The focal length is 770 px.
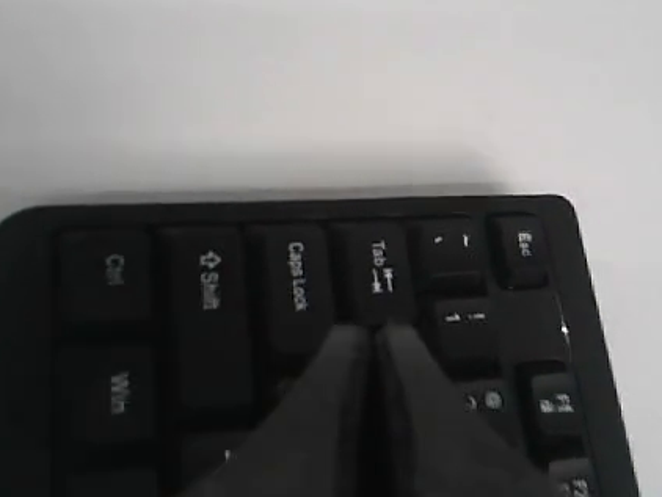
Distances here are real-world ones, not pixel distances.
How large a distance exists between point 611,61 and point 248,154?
122mm

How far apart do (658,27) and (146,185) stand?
17.3 centimetres

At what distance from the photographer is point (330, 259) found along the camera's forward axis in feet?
0.56

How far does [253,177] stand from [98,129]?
1.46 inches

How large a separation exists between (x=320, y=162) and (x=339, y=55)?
0.03 meters

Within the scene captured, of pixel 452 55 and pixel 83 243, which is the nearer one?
pixel 83 243

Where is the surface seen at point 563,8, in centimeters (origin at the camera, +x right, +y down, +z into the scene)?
(7.2, -7.4, 23.4)

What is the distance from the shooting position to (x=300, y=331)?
0.16 m

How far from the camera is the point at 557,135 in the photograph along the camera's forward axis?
0.724ft

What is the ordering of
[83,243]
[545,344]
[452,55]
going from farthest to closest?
1. [452,55]
2. [545,344]
3. [83,243]

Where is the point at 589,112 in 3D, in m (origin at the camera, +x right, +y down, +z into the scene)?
(0.077, -0.041, 0.227)

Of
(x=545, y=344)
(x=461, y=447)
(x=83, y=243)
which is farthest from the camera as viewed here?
(x=545, y=344)

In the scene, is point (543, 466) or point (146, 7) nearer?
point (543, 466)

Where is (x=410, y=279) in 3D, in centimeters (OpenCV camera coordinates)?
(1.8, 0.7, 17.3)

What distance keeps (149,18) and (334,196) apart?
0.06m

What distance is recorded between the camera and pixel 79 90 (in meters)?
0.18

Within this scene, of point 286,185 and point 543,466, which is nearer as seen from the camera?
point 543,466

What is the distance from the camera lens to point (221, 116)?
0.19 meters

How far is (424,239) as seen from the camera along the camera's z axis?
6.95 inches

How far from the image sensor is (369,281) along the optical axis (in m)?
0.17

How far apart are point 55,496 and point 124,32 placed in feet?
0.34

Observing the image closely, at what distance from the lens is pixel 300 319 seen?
0.535 ft

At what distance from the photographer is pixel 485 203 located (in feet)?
0.61
